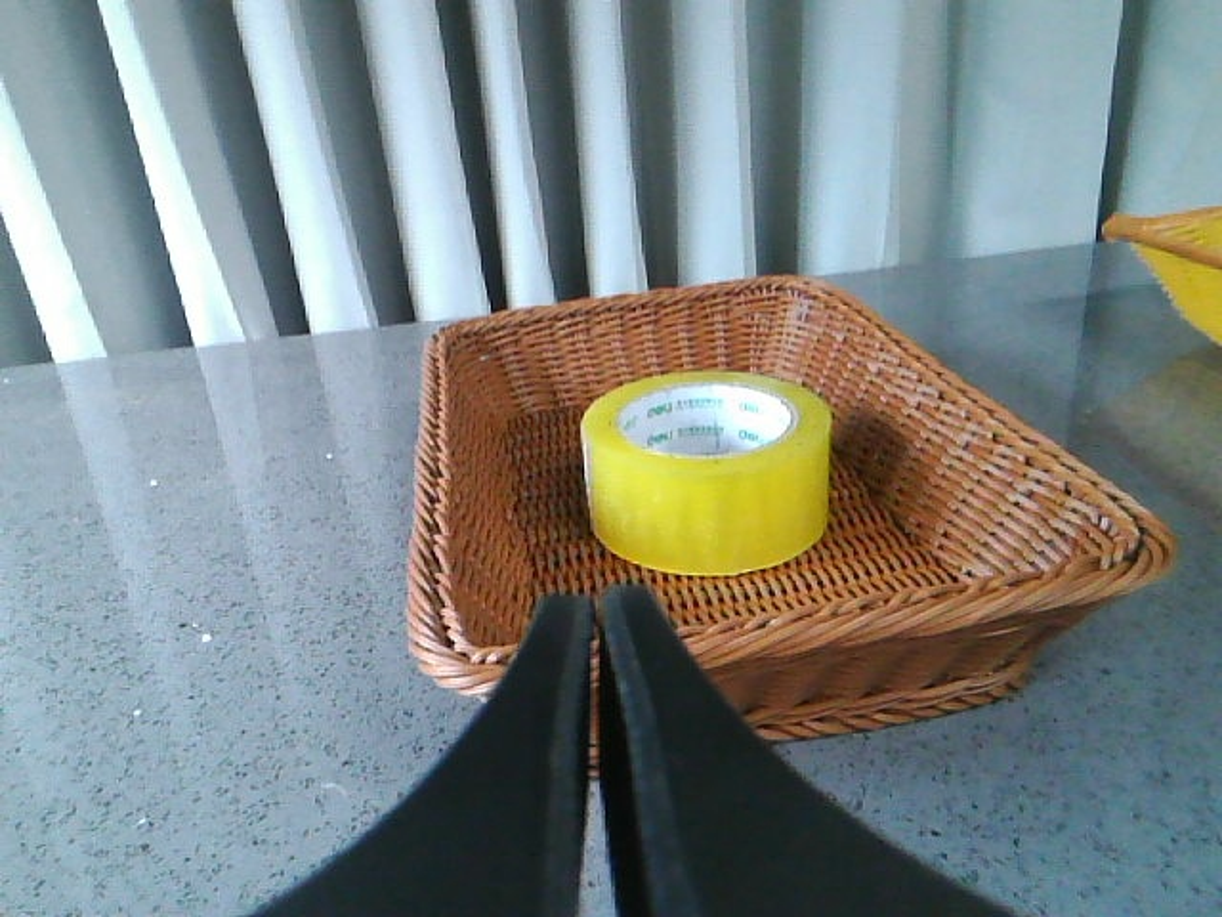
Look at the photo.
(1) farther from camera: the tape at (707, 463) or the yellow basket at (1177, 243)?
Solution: yellow basket
